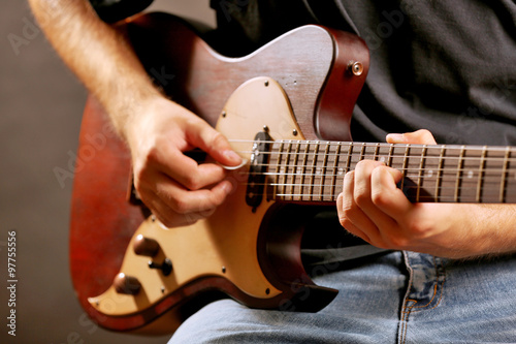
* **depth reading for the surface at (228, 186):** 29.3 inches
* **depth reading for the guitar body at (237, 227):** 29.6 inches
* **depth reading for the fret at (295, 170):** 27.0 inches
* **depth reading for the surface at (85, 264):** 35.4 inches
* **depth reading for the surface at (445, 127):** 29.3 inches
